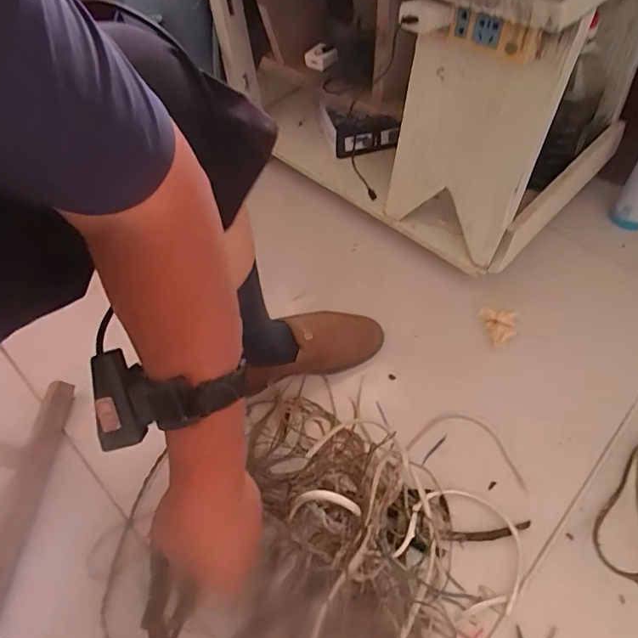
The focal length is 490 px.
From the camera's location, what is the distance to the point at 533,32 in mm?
463

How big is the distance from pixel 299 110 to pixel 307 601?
2.650 feet

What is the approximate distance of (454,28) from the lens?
20.68 inches

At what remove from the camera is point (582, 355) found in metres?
0.697

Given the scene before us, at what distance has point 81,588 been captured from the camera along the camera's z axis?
1.906ft

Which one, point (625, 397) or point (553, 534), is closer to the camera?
point (553, 534)

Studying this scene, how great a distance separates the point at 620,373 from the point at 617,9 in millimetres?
489

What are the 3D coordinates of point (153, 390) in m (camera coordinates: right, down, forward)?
(-0.112, 0.048, 0.346)

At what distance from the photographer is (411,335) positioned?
0.761 metres

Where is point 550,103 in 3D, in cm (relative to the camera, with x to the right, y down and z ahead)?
(26.0, -24.2, 51.6)

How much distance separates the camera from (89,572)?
586 millimetres

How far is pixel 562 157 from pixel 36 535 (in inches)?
33.98

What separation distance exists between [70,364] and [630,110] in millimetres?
1102

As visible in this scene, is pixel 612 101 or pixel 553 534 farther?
pixel 612 101

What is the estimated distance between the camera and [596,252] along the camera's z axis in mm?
791

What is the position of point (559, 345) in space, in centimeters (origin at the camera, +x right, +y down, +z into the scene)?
(35.8, 3.8, 70.8)

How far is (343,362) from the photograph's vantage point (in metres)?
0.694

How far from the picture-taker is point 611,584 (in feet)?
1.785

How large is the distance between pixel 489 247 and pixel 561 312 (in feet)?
0.555

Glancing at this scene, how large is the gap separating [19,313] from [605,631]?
65.5cm

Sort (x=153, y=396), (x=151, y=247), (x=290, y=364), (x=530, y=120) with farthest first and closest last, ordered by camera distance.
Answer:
(x=290, y=364)
(x=530, y=120)
(x=153, y=396)
(x=151, y=247)

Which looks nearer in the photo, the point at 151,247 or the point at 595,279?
the point at 151,247

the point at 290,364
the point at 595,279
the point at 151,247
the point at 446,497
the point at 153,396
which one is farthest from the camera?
the point at 595,279
